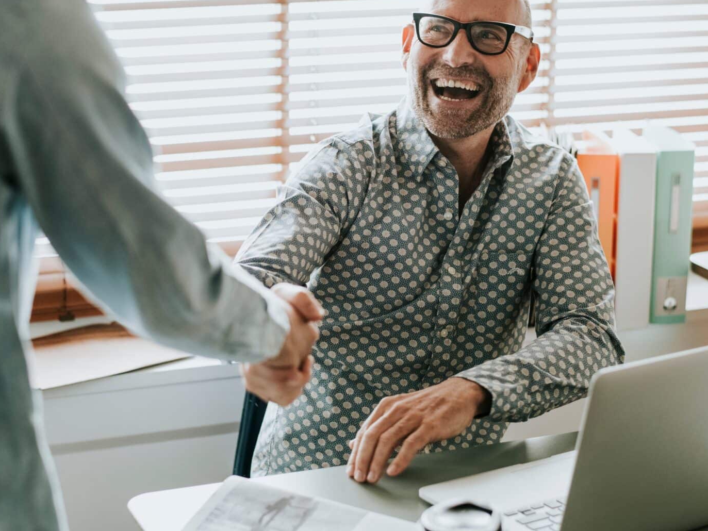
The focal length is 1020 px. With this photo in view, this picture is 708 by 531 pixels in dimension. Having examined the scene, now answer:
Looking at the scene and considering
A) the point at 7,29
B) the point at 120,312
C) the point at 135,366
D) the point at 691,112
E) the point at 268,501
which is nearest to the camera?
the point at 7,29

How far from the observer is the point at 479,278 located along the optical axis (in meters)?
1.79

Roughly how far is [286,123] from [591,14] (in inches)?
33.5

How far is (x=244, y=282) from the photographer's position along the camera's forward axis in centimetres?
87

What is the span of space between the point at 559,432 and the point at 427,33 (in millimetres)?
1168

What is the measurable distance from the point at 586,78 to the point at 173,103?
1.07m

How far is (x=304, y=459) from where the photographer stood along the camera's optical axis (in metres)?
1.72

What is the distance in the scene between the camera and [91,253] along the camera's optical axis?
28.8 inches

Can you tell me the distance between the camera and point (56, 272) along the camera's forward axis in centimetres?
227

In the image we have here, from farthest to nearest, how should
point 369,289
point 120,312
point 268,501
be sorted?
1. point 369,289
2. point 268,501
3. point 120,312

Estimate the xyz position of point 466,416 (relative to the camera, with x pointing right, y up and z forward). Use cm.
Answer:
(16, -21, 141)

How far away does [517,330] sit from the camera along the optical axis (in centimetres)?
185

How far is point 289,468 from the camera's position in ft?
5.67

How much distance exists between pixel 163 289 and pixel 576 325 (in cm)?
101

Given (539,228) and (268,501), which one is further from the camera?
(539,228)

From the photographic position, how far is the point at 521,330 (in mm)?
1868

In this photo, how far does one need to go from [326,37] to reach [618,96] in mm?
816

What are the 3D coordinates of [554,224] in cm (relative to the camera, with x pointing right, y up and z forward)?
(35, 7, 177)

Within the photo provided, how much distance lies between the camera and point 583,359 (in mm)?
1585

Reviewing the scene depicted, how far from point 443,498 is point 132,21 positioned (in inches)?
55.4

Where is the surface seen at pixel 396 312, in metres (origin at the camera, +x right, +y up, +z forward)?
(0.07, -0.08, 1.75)

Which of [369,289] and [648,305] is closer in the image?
[369,289]

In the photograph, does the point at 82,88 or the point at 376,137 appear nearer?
the point at 82,88
